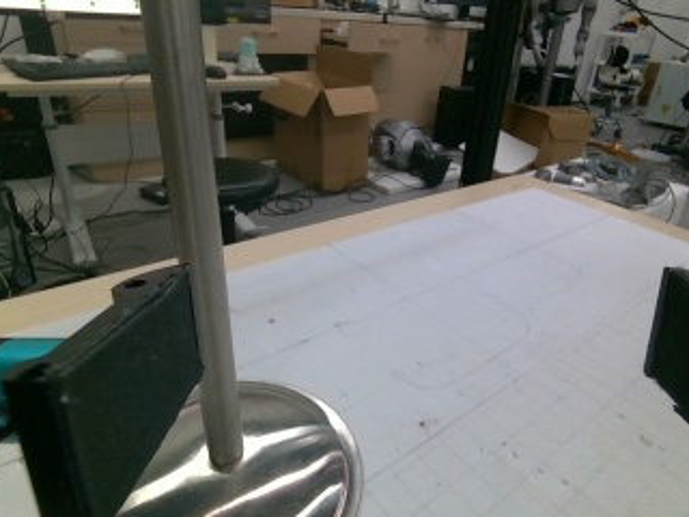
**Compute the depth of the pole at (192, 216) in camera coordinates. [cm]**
19.0 centimetres

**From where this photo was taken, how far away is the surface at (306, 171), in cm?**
244.7 centimetres

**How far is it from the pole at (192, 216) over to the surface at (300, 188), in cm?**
228.5 centimetres

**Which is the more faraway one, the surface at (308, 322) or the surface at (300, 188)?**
the surface at (300, 188)

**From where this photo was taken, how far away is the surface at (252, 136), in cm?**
261.6 centimetres

